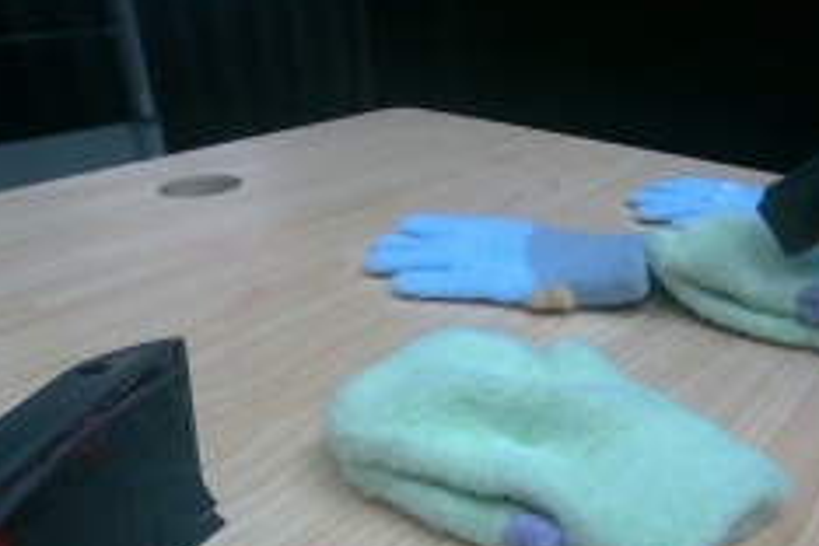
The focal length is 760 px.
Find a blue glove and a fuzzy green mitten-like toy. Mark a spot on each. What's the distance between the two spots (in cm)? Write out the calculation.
Blue glove: pixel (456, 257), depth ~ 33.0 cm
Fuzzy green mitten-like toy: pixel (491, 432), depth ~ 19.8 cm
Offset in the image plane ~ 6.3 cm
Depth offset = 33.0 - 19.8 = 13.2 cm
Total distance = sqrt(offset in the image plane**2 + depth offset**2) = sqrt(6.3**2 + 13.2**2) = 14.6 cm
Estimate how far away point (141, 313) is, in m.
0.31
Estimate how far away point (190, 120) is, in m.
1.80
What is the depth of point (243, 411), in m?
0.24
